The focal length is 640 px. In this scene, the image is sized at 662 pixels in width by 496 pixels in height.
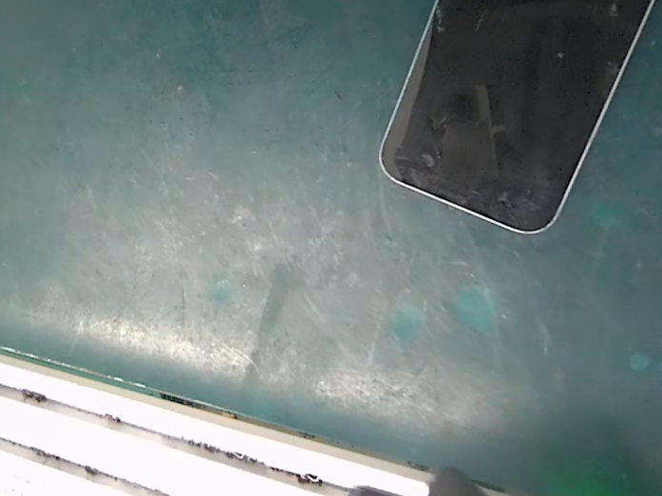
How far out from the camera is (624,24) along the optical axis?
0.269 metres

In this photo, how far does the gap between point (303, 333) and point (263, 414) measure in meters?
0.044

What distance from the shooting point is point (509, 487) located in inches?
12.27

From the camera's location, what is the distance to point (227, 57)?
299 millimetres

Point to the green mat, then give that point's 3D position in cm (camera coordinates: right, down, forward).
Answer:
(100, 206), at (-11.9, -2.0, 32.2)

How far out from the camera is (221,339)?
1.057ft

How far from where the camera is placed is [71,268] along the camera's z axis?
330mm

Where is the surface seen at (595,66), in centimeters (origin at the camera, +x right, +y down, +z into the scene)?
(9.7, -6.7, 27.4)

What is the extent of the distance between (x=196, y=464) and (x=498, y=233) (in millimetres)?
177

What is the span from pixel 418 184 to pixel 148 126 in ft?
0.426

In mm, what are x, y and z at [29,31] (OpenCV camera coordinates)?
(-161, -110, 313)

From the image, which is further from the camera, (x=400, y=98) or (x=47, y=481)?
(x=47, y=481)

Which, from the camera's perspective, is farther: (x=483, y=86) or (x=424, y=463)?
(x=424, y=463)

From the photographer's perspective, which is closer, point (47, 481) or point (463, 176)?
point (463, 176)

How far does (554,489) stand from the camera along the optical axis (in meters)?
0.309

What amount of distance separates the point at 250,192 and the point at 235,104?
0.040m

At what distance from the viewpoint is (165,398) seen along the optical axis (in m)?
0.340

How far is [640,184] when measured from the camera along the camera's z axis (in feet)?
0.932
